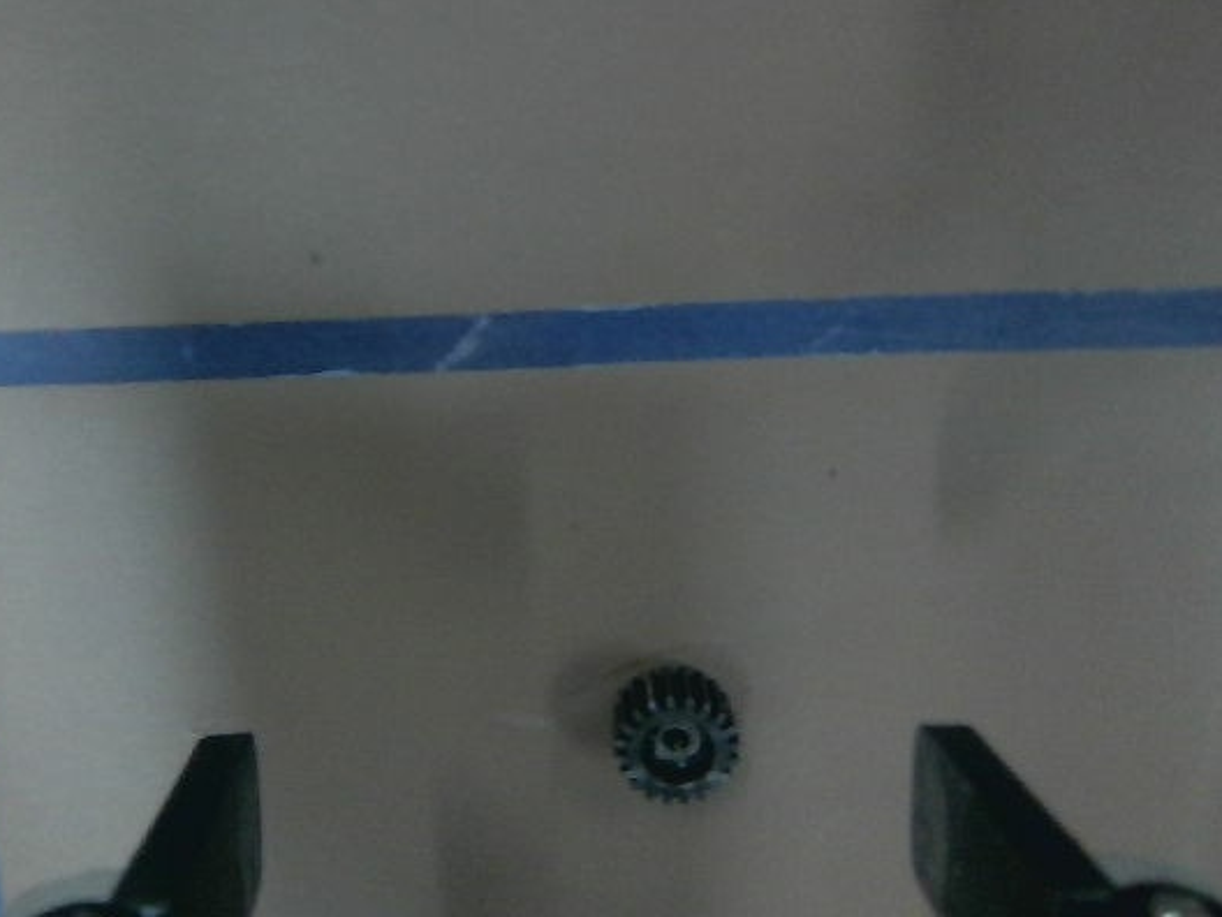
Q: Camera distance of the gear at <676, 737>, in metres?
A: 0.193
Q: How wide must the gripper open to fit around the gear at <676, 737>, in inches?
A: 0.8
